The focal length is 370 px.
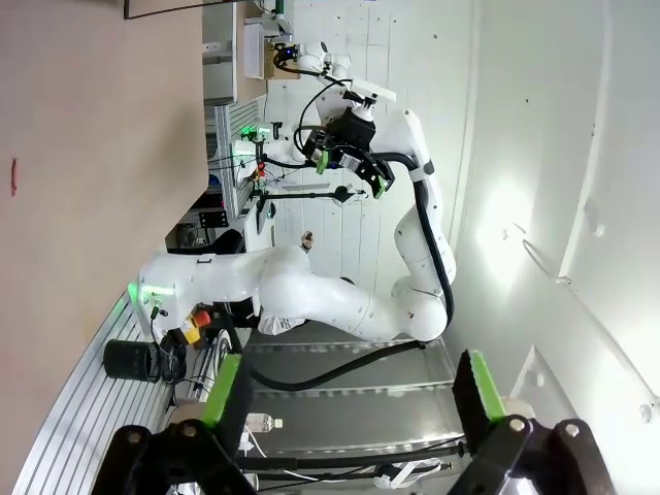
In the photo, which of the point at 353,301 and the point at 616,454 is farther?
the point at 616,454

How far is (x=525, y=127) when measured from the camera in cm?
234.6

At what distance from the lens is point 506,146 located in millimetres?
2638

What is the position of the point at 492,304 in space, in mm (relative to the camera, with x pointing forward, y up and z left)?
(2952, -438, -1378)

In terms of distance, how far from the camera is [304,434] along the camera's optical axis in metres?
2.526

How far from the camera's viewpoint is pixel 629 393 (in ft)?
4.467

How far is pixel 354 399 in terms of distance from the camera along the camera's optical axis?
2.829 m

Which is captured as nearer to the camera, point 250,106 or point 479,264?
point 250,106

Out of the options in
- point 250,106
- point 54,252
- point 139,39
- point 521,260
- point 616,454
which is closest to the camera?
point 54,252

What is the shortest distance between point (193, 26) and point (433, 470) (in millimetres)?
1553

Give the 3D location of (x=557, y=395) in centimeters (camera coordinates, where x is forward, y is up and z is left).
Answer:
(200.1, -92.9, -148.3)

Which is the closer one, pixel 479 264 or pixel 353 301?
pixel 353 301

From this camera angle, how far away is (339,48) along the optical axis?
294.6 centimetres

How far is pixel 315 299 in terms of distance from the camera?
77.5 centimetres

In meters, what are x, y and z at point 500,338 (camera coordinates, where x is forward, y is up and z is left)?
(2.802, -0.704, -1.402)

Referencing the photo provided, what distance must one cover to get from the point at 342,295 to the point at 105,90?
1.945ft

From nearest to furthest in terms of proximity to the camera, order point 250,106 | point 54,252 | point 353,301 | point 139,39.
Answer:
point 54,252 < point 139,39 < point 353,301 < point 250,106

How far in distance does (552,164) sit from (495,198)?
79.3 centimetres

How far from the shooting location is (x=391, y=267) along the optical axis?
150.89 inches

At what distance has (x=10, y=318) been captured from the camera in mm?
241

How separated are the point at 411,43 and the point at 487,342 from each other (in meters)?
2.734

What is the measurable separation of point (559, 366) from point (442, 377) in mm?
1169

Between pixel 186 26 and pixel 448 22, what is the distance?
3058 millimetres
